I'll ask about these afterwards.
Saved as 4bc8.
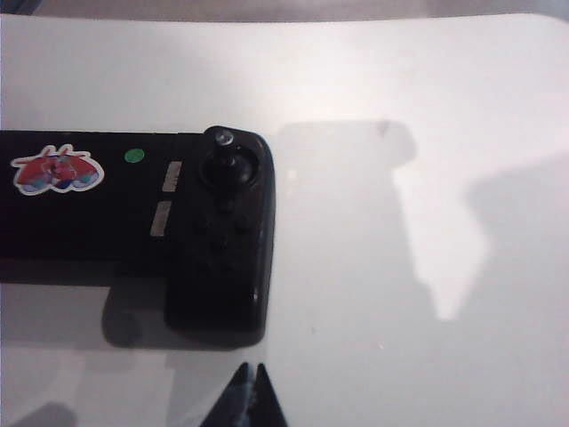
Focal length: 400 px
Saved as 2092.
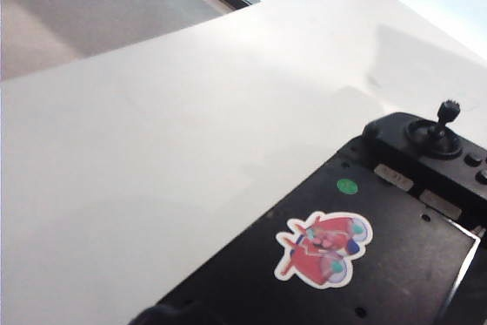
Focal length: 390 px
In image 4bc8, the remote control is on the left.
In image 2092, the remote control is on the right.
